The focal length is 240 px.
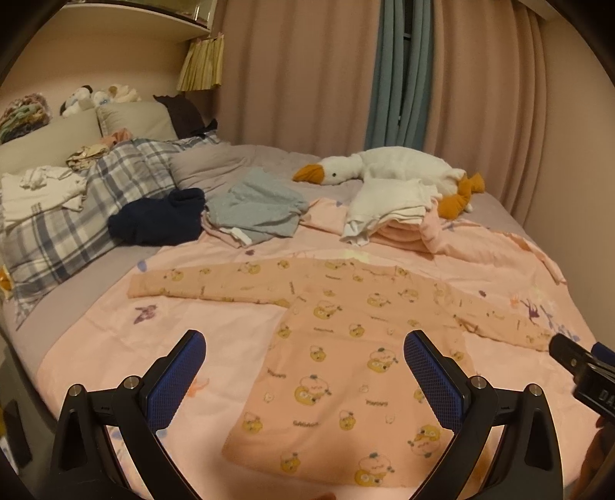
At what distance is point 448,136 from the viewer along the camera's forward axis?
1.080 meters

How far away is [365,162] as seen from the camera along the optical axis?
0.992 meters

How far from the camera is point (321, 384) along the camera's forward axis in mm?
297

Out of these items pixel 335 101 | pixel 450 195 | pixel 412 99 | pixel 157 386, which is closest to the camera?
pixel 157 386

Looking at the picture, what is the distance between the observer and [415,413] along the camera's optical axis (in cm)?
25.3

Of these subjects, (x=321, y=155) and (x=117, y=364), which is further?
(x=321, y=155)

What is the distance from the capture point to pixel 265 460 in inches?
7.76

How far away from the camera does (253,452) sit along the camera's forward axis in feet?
0.669

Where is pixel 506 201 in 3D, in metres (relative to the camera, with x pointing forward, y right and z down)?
(1.153, 1.358, -0.428)

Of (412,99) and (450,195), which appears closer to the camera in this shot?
(450,195)

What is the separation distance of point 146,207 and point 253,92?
1.165 m

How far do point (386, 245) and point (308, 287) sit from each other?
30.8 cm

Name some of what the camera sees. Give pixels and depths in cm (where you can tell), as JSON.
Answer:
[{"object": "grey-blue garment", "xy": [257, 207], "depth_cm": 65.9}, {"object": "white plush goose", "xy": [388, 165], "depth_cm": 88.5}, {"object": "dark navy garment", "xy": [157, 219], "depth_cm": 54.5}, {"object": "small peach long-sleeved shirt", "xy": [338, 346], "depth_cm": 35.7}, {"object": "plaid blanket", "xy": [77, 215]}]

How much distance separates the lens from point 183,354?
8.4cm

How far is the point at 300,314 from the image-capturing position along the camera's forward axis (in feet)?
1.354

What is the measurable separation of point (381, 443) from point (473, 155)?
1.552m

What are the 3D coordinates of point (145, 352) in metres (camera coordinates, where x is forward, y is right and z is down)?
(0.293, -0.256, 0.140)

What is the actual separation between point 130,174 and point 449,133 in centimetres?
159.5
